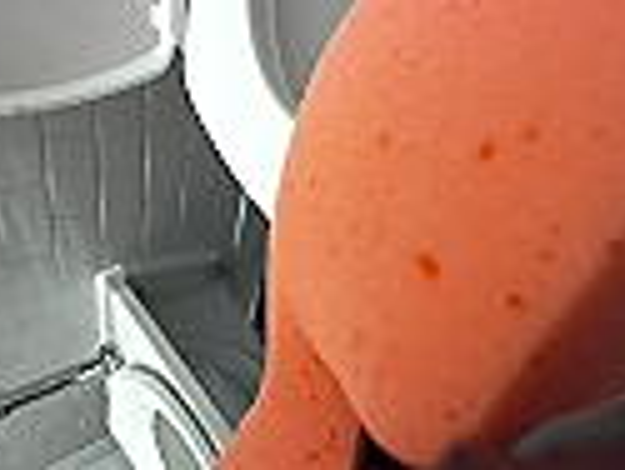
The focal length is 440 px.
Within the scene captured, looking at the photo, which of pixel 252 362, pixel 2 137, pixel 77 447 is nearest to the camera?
pixel 2 137

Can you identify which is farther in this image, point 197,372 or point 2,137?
point 197,372

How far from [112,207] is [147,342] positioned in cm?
25.6

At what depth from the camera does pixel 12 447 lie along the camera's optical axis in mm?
1027

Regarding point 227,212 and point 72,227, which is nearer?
point 72,227

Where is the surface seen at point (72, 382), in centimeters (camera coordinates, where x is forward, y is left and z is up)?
(89.7, 48.6, -30.0)

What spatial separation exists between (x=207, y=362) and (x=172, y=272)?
0.218 metres

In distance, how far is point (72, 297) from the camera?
2.907ft

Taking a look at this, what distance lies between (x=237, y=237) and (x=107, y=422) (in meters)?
0.629

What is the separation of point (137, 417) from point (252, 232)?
1.599ft

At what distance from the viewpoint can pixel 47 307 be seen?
860 mm

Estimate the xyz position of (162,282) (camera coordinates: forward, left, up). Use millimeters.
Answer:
(975, 330, -105)

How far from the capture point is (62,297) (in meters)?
0.869

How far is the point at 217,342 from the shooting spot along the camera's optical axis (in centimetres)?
99.9

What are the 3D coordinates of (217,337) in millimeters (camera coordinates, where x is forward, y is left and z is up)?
(1035, 223, -242)

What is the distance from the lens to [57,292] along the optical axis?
2.801ft

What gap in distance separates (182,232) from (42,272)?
0.887 feet

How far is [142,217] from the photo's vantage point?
0.874 metres

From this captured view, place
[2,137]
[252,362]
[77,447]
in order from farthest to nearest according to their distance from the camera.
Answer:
[77,447] > [252,362] > [2,137]

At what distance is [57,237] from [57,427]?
1.921ft

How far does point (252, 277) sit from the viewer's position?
124.3cm

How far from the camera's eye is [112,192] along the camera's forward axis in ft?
2.616

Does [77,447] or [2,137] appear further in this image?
[77,447]
